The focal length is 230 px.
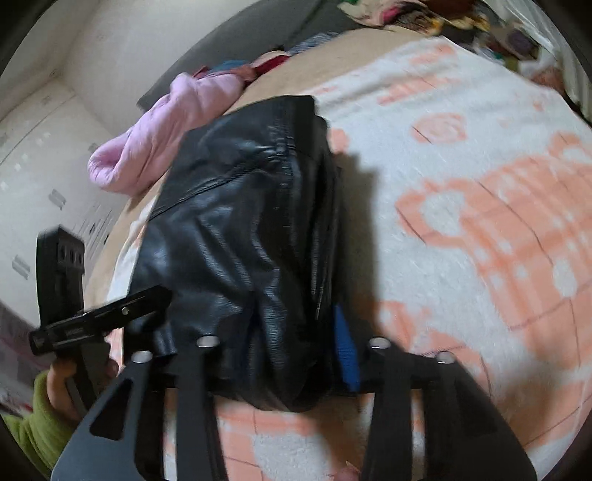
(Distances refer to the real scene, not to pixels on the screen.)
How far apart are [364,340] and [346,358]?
11 mm

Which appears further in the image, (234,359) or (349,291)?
(349,291)

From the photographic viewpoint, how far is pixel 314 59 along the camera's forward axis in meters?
0.76

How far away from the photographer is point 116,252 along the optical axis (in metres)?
0.72

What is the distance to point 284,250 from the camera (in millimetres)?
117

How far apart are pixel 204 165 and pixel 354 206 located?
5.57 inches

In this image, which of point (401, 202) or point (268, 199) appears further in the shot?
point (401, 202)

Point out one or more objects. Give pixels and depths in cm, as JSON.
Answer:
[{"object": "jacket", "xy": [241, 241], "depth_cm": 12.7}, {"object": "pink padded garment", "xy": [162, 136], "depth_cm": 81.1}]

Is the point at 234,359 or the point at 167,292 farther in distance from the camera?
the point at 167,292

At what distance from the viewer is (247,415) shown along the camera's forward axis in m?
0.13

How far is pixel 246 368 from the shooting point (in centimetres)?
7.5

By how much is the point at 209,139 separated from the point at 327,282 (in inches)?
7.10

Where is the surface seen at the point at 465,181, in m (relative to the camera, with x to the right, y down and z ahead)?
(0.142, -0.051, 0.144)

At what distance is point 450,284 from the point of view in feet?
0.38

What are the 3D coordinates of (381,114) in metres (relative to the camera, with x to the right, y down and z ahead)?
(0.117, -0.173, 0.254)

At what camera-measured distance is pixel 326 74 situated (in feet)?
1.68

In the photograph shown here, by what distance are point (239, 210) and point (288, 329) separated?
82mm

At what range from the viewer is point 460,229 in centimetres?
12.8
